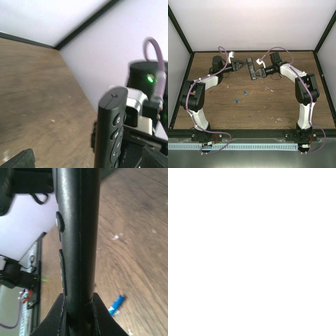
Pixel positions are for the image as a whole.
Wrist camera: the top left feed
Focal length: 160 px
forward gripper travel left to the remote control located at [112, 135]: 1 cm
